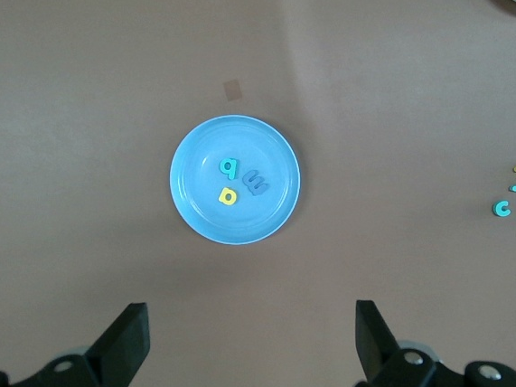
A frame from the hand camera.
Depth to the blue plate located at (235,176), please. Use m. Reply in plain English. The z-distance from the camera to the blue plate located at (235,176) is 0.548m.
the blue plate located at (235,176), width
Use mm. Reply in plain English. The real-world width of the blue plate located at (235,176) is close to 196mm.
